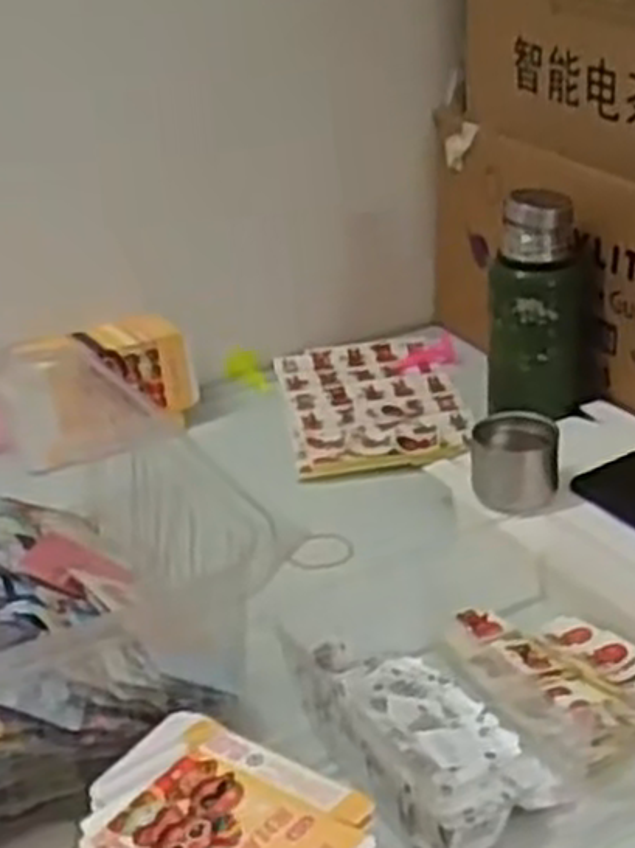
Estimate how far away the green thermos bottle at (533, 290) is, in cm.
94.5
